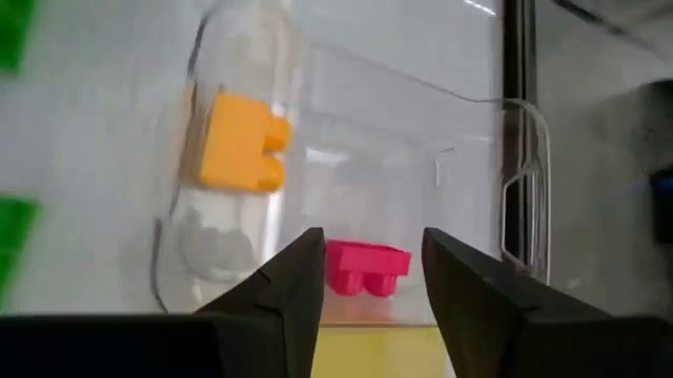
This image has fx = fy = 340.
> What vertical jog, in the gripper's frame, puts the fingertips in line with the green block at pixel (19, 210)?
Go 2.3 cm down.
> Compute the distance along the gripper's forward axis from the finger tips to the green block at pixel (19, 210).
7.9 cm ahead.
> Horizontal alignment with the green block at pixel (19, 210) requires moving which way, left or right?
Hmm, left.
